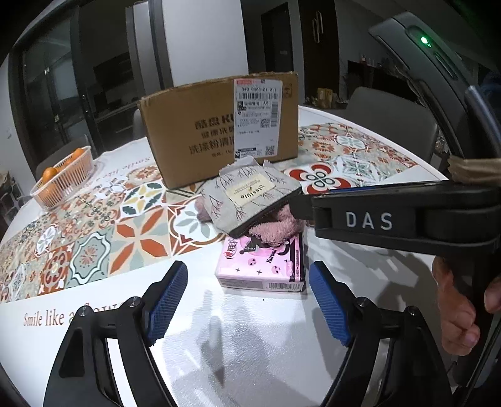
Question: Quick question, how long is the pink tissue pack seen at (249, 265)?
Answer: Roughly 7.0 cm

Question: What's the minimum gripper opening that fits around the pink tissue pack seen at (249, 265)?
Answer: Roughly 4.4 cm

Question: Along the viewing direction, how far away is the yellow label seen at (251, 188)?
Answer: Roughly 20.0 cm

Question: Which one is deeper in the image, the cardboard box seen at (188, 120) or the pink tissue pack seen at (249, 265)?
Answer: The cardboard box

